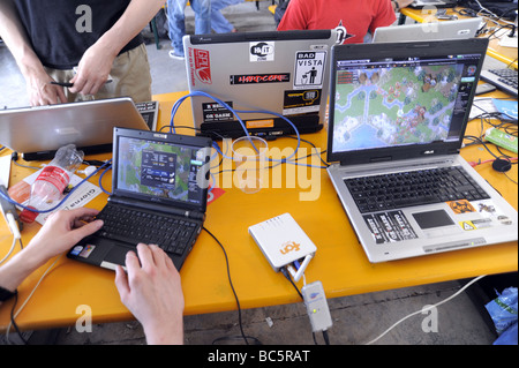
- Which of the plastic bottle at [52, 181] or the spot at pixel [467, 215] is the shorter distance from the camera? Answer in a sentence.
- Of the plastic bottle at [52, 181] and the spot at pixel [467, 215], the lower depth value goes to the spot at pixel [467, 215].
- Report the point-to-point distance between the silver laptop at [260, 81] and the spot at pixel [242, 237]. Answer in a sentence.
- The silver laptop at [260, 81] and the spot at pixel [242, 237] are 39.4cm apart.
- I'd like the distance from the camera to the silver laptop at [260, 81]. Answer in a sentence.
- In this image, the depth of the silver laptop at [260, 81] is roughly 94.8cm.
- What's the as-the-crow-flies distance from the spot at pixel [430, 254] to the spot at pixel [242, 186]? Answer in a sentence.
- Going straight from the spot at pixel [430, 254] to the spot at pixel [242, 186] covers 42.2cm.
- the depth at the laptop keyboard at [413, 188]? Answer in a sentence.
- From the viewpoint of this photo, the laptop keyboard at [413, 188] is 80.9cm away.
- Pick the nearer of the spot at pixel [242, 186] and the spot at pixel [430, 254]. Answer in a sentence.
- Of the spot at pixel [430, 254] and the spot at pixel [242, 186], the one nearer the lens is the spot at pixel [430, 254].
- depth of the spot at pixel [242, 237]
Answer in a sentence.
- The distance between the lens and the spot at pixel [242, 237] is 79.3cm.
